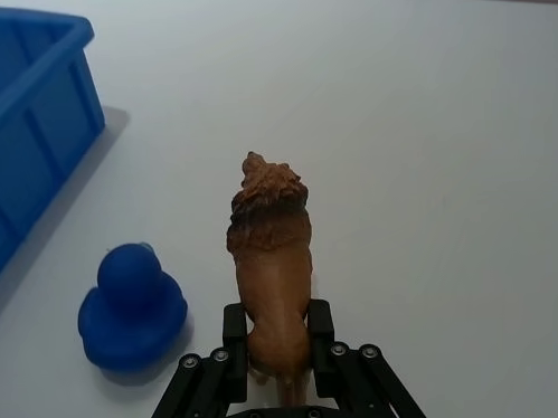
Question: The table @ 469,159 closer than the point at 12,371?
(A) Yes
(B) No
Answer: (B)

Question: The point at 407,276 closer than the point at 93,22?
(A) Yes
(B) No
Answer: (A)

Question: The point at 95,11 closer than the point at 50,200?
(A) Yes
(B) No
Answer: (B)

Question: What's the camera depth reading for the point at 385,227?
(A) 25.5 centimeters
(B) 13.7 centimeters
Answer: (A)

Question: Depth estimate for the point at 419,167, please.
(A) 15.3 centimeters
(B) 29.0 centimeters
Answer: (B)

